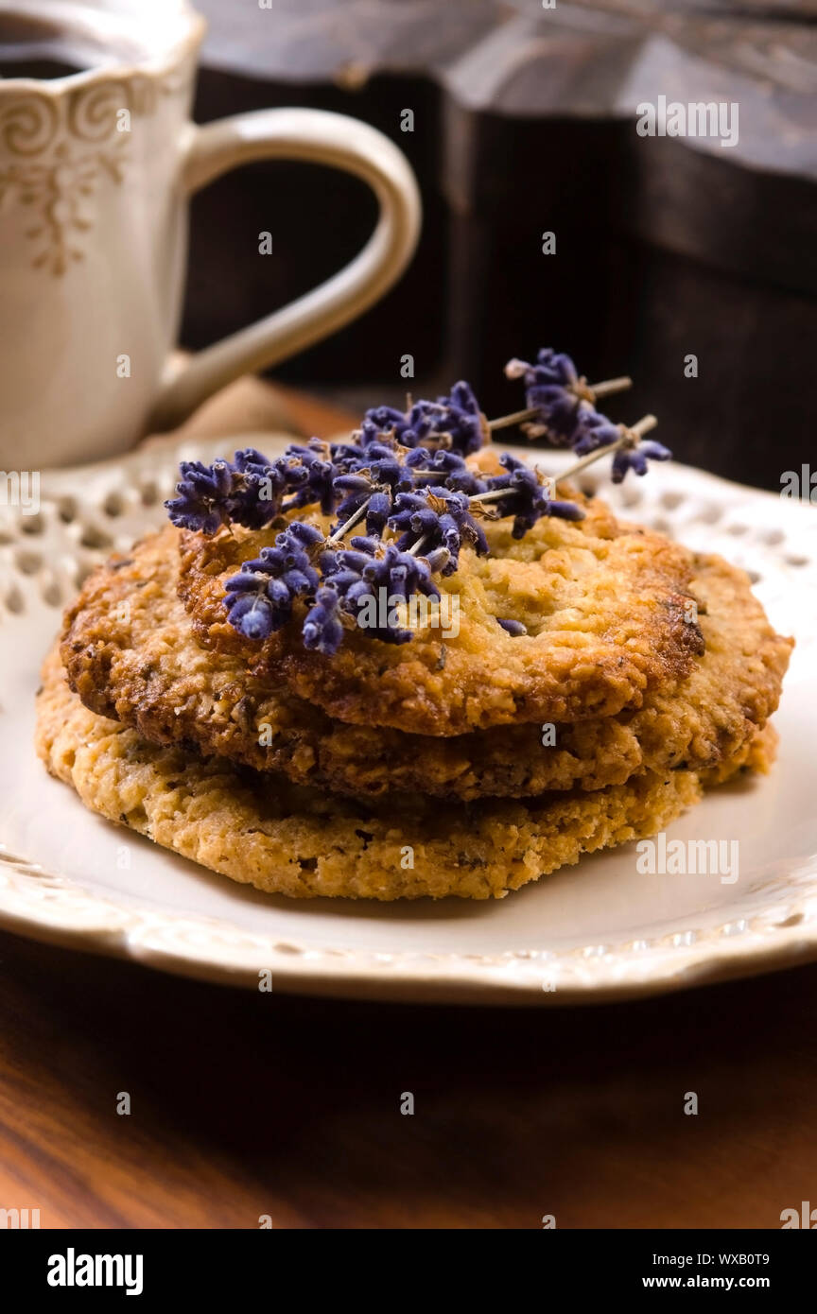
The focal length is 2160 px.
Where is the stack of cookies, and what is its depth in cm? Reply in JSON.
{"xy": [421, 717], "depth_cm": 23.9}
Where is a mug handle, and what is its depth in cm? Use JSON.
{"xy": [330, 293], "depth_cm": 35.9}
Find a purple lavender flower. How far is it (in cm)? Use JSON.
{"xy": [431, 422], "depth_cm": 27.8}
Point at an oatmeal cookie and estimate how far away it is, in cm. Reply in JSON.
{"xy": [331, 822], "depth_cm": 25.1}
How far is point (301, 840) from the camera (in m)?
0.25
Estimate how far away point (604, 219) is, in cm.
40.2
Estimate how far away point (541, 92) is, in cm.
39.1
